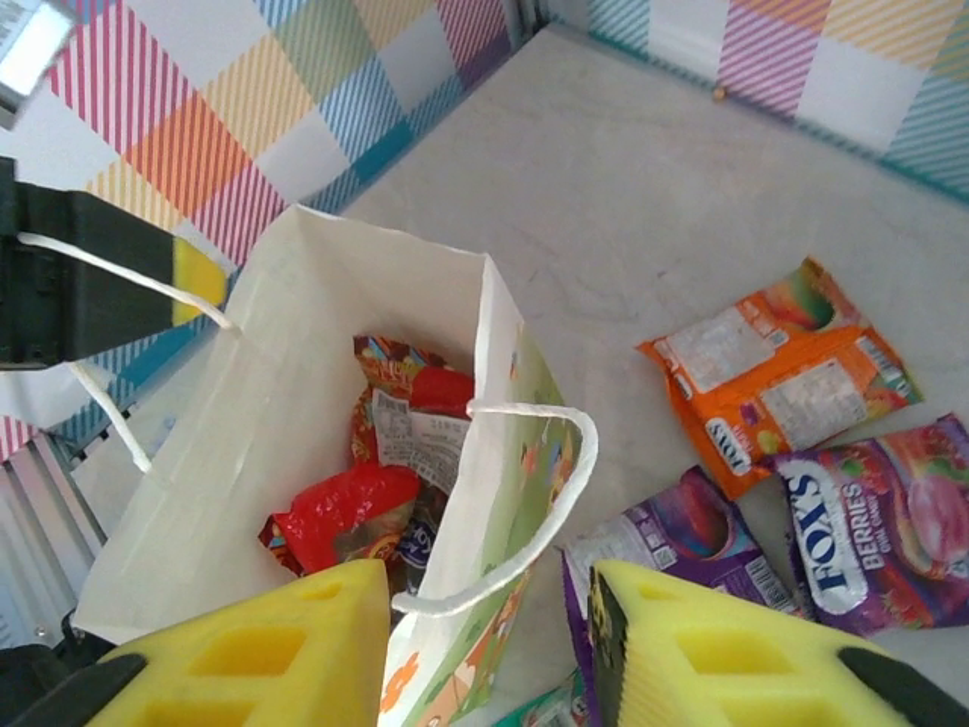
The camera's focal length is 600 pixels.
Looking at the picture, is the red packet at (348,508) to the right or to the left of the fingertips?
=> left
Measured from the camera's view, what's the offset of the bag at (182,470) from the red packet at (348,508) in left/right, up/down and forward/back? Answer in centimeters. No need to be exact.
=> left: 5, then up: 4, then back: 9
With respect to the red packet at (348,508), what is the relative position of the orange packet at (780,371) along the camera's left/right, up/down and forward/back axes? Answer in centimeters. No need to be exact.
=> right: 30, then up: 8, then forward: 8
